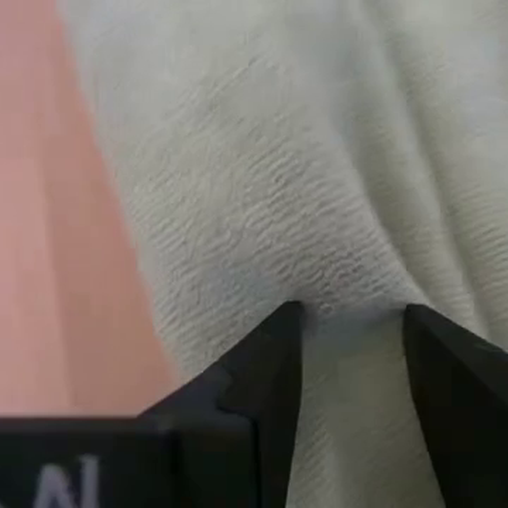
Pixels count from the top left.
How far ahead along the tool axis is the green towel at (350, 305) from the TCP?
0.005 metres.
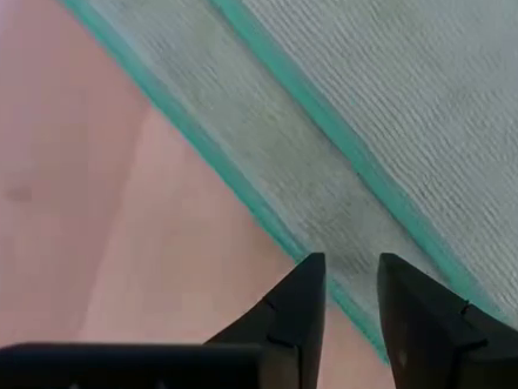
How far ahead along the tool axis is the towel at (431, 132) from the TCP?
0.024 metres.
